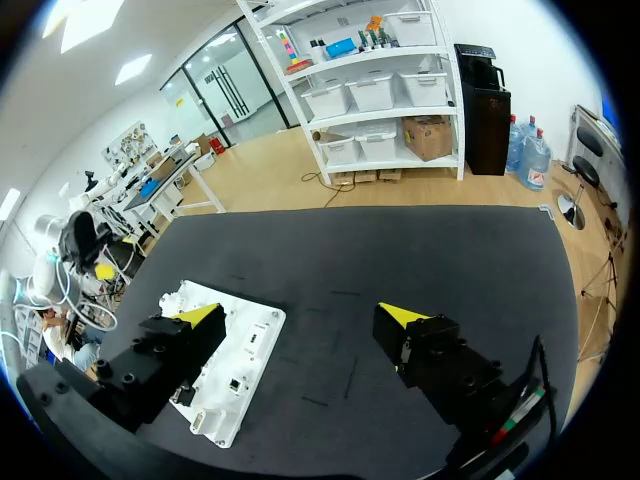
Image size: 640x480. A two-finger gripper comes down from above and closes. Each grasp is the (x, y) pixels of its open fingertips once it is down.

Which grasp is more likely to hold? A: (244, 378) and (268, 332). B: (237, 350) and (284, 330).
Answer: B

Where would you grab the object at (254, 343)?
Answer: [[251, 365], [270, 316]]

